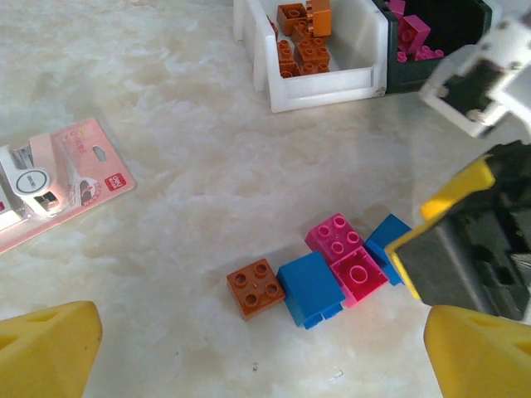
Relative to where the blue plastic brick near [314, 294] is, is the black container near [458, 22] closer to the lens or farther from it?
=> farther
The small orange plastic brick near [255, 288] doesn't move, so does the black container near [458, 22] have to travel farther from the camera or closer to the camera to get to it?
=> closer
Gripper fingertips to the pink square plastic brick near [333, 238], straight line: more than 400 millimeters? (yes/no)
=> no
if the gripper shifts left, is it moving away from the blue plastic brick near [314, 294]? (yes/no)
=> yes
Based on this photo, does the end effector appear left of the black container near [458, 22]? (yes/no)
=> yes
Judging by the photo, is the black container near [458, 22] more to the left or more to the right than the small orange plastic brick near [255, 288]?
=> right
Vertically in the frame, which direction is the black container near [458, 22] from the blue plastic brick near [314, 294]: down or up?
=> up
